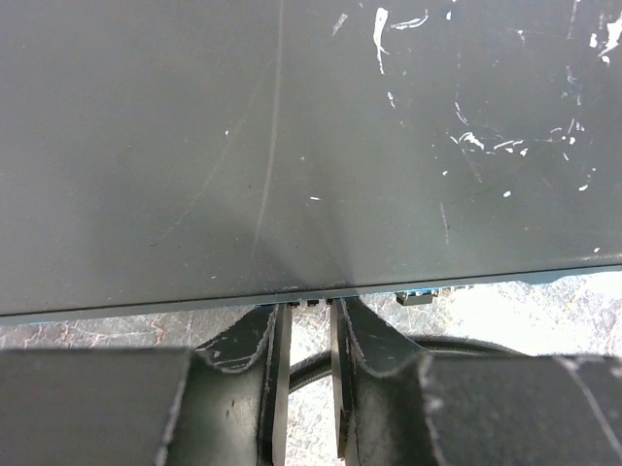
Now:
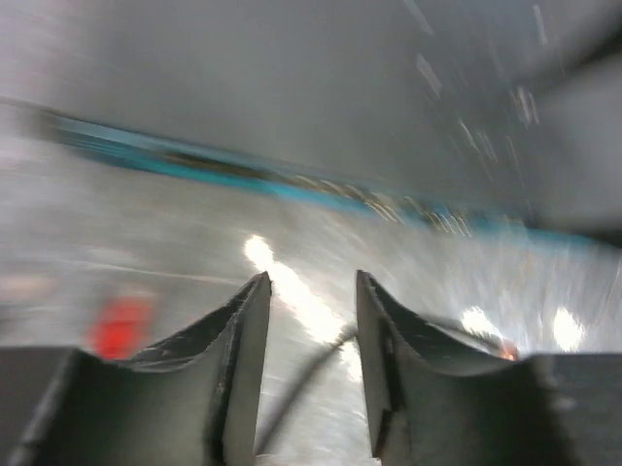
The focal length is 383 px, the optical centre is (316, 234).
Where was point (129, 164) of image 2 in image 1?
out of view
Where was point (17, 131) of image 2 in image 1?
out of view
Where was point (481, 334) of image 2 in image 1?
hidden
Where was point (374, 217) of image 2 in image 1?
hidden
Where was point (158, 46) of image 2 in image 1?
out of view
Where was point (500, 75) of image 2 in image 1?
out of view
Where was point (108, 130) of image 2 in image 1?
out of view
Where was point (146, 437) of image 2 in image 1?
on the gripper
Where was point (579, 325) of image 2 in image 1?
out of view
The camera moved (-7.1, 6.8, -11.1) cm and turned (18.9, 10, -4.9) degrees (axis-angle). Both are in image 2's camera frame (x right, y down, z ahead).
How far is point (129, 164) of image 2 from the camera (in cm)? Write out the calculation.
Match in image 1: out of view, so can't triangulate
Depth by eye ~ 19.1 cm
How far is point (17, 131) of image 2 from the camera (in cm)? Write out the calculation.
Match in image 1: out of view, so can't triangulate
Depth by eye ~ 17.3 cm
